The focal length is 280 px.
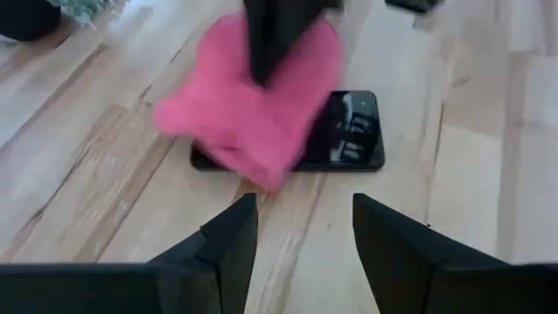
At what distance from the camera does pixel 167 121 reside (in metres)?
0.191

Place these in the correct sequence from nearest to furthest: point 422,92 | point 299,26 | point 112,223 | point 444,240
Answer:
1. point 444,240
2. point 299,26
3. point 112,223
4. point 422,92

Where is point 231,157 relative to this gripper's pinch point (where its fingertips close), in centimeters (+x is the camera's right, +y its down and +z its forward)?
(-4.4, -2.1, 8.3)

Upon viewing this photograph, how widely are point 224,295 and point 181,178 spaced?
0.179m

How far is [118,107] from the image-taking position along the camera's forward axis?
268 mm

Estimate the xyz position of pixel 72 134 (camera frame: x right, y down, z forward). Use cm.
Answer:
(-19.1, -2.3, 25.7)

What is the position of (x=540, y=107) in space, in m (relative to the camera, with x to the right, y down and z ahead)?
(0.216, -0.043, 0.232)

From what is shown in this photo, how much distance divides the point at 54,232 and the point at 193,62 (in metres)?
0.191

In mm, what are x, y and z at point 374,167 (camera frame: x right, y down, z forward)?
(72, 6, 216)

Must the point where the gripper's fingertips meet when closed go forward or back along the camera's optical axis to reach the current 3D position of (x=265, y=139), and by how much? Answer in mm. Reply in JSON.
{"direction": "forward", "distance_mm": 78}

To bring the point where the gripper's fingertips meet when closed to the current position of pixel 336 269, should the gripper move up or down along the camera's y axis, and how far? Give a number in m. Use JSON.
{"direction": "down", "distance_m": 0.055}

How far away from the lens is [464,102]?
241 mm

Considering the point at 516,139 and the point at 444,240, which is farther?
the point at 516,139

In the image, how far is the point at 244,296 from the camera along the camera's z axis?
0.084 metres

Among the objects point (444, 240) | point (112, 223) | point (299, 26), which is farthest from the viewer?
point (112, 223)

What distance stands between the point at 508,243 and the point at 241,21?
236 mm

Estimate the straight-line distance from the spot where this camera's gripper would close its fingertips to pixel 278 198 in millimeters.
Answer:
107

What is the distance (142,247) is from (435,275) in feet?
0.666

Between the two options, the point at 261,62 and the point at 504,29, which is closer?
the point at 261,62

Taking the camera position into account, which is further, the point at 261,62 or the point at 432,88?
the point at 432,88

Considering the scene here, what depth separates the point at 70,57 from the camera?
306mm

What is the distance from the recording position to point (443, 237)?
0.070 metres

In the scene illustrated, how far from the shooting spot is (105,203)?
223 millimetres

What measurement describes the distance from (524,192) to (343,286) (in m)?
0.150

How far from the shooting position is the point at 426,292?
0.199 feet

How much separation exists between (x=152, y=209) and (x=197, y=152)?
2.25 inches

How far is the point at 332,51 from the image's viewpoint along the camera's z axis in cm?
20.6
